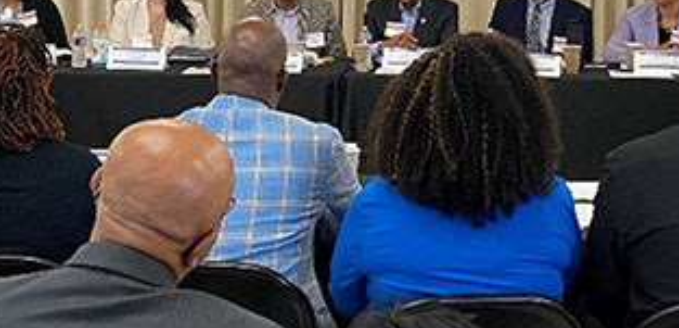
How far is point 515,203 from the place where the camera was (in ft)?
9.37

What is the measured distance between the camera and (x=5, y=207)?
3.18 meters

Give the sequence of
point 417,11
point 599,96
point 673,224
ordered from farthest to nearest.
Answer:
point 417,11
point 599,96
point 673,224

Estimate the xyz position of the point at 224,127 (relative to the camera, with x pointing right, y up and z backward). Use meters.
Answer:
(-0.23, 0.08, -3.36)

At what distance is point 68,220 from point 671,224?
1156mm

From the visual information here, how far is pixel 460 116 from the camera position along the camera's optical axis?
113 inches

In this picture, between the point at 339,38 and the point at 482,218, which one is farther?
the point at 339,38

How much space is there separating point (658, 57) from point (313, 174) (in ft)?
12.3

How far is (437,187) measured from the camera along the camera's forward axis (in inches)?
111

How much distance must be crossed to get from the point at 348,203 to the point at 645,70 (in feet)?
11.8

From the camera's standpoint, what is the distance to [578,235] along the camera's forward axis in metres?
2.95

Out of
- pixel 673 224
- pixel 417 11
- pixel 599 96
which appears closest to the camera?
pixel 673 224

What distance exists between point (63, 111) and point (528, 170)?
4034 millimetres

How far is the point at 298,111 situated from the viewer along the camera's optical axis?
654 cm

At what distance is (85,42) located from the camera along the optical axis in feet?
22.7

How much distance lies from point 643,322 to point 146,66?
14.1ft

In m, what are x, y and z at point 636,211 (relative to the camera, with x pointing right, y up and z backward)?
(0.52, -0.08, -2.85)

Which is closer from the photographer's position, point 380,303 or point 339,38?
point 380,303

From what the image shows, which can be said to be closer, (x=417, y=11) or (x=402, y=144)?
(x=402, y=144)

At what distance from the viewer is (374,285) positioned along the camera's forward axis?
2.88 meters

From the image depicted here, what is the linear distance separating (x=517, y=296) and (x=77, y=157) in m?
1.02

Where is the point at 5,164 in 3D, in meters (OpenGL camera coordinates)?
(-0.65, 0.00, -3.22)

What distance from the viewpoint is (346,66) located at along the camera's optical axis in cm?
689
